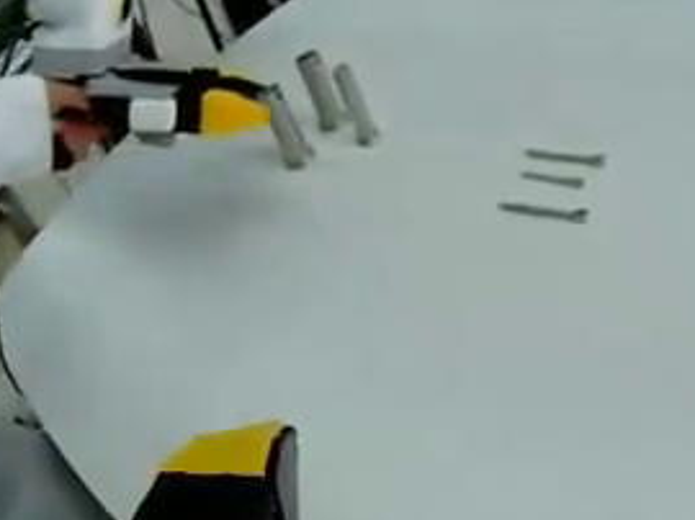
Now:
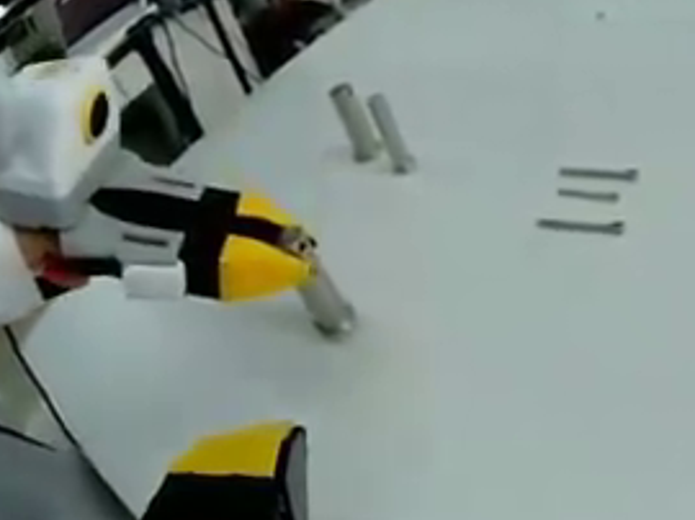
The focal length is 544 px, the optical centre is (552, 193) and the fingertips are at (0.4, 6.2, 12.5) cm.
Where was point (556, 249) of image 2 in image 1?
[522, 233]
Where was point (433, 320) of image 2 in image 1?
[395, 300]
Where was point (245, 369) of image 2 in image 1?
[213, 346]
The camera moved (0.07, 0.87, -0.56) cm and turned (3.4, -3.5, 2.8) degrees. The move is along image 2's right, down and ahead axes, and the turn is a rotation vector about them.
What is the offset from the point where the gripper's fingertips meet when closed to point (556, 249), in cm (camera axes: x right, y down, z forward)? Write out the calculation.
Same point in image 1: (522, 233)
Lens distortion: small
Without the rotation = (522, 233) rotated by (-3.4, 3.5, -2.8) degrees = (558, 266)
Parallax in y = 266 - 249 = 17 px
Pixels from centre = 266 - 193 = 73 px
Depth = (focal length × move down - pixels from centre × move ahead) / parallax = (544 × 0.87 - 73 × (-0.56)) / 17 = (473.28 - (-40.88)) / 17 = 514.16 / 17 = 30.2 cm
Right of the camera = (x - centre x) × depth / focal length = (556 - 552) × 30.2 / 544 = 0.2 cm
Down from the camera = (y - centre y) × depth / focal length = (249 - 193) × 30.2 / 544 = 3.1 cm
Offset = (right, down, depth) - fingertips = (0.2, 3.1, 30.2) - (0.4, 6.2, 12.5) = (-0.2, -3.1, 17.7) cm
Is that point where the fingertips would close? no
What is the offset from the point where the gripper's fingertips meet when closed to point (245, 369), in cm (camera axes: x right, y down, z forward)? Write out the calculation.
Same point in image 1: (213, 346)
Lens distortion: too large to triangulate
Depth by eye ≈ 27.8 cm
Right of the camera ≈ -18.5 cm
Down from the camera ≈ 10.6 cm
Offset = (right, down, depth) - fingertips = (-18.5, 10.6, 27.8) - (0.4, 6.2, 12.5) = (-18.9, 4.4, 15.3) cm
Is that point where the fingertips would close? no
